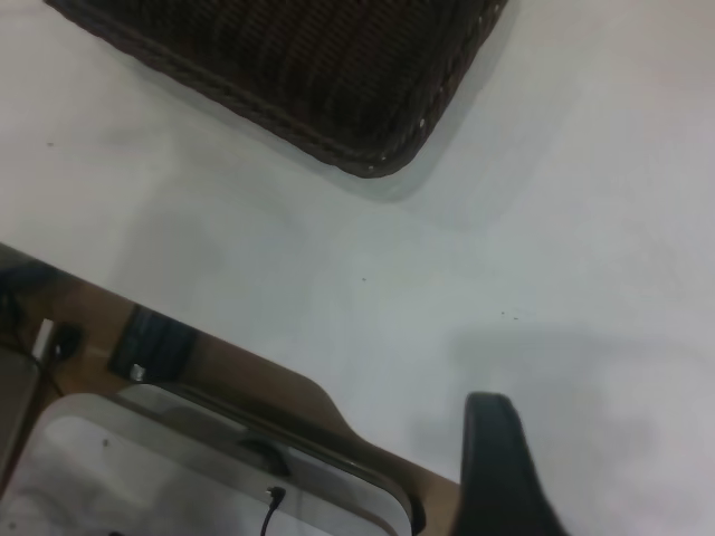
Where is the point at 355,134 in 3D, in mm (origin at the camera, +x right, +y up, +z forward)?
(3, 103, 500)

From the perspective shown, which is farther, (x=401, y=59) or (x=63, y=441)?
(x=63, y=441)

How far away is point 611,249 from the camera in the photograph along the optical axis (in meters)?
0.499

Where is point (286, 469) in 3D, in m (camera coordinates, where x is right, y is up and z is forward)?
(-0.092, -0.279, 0.971)

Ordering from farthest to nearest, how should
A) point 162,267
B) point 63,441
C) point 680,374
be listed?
point 63,441, point 162,267, point 680,374

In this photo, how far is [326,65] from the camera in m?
0.508

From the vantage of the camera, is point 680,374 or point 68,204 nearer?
point 680,374

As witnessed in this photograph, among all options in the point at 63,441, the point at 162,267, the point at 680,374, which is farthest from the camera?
the point at 63,441

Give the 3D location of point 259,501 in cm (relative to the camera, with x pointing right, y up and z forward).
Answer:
(-10.9, -27.3, 81.6)

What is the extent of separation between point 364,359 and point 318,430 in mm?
990

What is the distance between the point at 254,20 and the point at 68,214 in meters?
0.213

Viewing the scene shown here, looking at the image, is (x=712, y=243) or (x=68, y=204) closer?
(x=712, y=243)

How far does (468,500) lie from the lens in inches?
3.54

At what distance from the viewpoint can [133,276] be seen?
21.18 inches

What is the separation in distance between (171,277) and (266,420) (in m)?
0.970

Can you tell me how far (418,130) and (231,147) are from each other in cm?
18.1

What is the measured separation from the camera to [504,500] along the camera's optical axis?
0.089 metres

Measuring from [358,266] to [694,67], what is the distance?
287 millimetres

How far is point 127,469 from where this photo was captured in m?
0.839

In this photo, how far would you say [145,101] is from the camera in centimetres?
54.9

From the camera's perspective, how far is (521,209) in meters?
0.509

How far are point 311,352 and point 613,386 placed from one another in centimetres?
22.1

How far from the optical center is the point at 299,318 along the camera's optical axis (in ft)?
1.709
